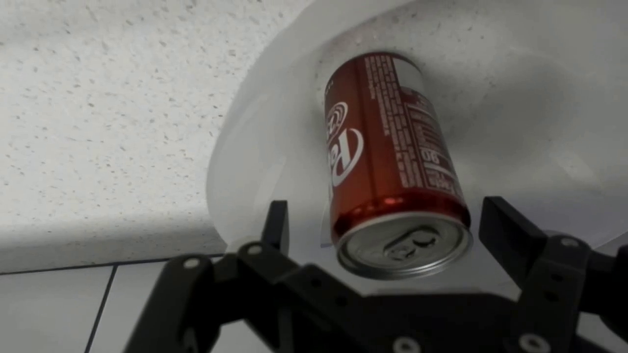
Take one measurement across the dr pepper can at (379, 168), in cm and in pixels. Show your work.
Physical span ≈ 5.4 cm
Edges: (329, 185), (446, 147)
Span in the image = √((446 - 329)² + (185 - 147)²) = 123 px
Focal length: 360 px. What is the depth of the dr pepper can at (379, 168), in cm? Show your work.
Distance = focal length × physical span / span in the image = 360 × 5.4 / 123 = 15.8 cm
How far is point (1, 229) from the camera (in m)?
0.32
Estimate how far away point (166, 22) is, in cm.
17.7
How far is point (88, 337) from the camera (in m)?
0.33
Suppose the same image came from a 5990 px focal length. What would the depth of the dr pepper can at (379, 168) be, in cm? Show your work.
Distance = focal length × physical span / span in the image = 5990 × 5.4 / 123 = 263.0 cm
